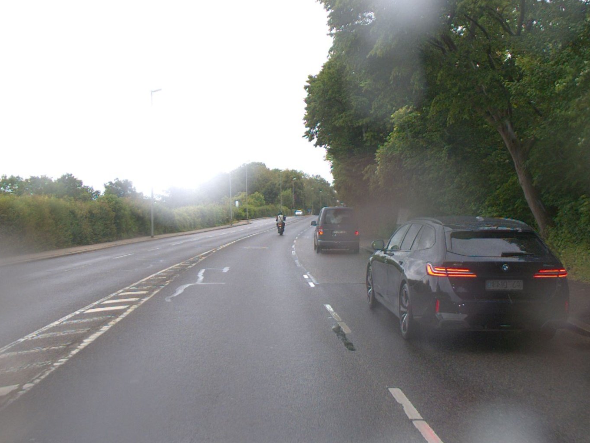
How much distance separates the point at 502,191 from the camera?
2588cm

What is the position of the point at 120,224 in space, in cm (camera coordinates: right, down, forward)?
(-1160, 22, 4664)

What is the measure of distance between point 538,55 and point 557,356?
9010mm

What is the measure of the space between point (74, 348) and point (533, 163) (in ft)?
48.0

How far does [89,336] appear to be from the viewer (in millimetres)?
8738

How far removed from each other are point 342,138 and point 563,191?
28.9 meters

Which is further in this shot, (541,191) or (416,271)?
(541,191)

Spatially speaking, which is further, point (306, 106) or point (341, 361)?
point (306, 106)

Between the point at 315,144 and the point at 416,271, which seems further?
the point at 315,144

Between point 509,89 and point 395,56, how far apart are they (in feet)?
14.1

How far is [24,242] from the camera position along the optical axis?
30.1m

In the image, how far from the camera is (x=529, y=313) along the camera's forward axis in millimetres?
7497

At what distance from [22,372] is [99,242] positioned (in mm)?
35069

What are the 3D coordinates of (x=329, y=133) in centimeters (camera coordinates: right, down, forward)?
(279, -682, 5694)

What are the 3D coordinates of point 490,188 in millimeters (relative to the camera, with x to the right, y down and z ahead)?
(6507, -1051, 23251)

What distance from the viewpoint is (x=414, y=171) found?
29046 millimetres

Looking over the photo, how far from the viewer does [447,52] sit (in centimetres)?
1757

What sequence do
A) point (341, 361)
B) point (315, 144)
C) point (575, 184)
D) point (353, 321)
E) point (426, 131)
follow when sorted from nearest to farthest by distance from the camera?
point (341, 361), point (353, 321), point (575, 184), point (426, 131), point (315, 144)

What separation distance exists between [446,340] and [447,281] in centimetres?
60

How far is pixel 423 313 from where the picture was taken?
7905mm

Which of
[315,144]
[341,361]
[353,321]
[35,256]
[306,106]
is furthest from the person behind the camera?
[315,144]

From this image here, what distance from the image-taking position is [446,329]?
295 inches

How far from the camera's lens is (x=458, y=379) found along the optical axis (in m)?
7.42
